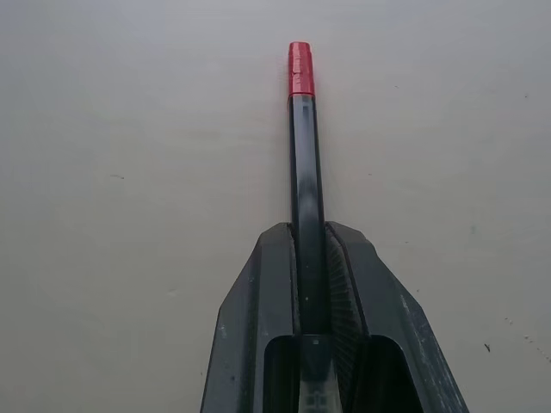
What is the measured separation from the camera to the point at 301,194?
97 millimetres

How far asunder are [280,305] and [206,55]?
10.0 cm

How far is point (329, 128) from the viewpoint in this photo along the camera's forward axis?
119 mm

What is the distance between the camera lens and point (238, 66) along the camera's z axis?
12.4 cm

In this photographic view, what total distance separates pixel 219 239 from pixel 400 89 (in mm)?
86

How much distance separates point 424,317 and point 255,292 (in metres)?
0.03

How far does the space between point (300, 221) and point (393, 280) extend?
0.105ft

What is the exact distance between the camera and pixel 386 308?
0.209 feet

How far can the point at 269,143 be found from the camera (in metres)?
0.12

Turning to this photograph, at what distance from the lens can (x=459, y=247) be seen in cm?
10.8

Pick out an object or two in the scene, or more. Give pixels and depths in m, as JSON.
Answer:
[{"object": "small red cap", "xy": [300, 69], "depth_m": 0.118}, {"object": "slim black marker", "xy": [306, 197], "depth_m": 0.097}]

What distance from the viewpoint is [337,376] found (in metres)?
0.08

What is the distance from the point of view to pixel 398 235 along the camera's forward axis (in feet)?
0.35

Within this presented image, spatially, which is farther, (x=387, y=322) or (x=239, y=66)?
(x=239, y=66)

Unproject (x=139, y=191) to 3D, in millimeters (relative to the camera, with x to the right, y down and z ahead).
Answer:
(-44, -5, 109)

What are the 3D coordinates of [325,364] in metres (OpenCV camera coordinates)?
(0.012, 0.037, 0.080)

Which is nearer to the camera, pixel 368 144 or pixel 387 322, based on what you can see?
pixel 387 322
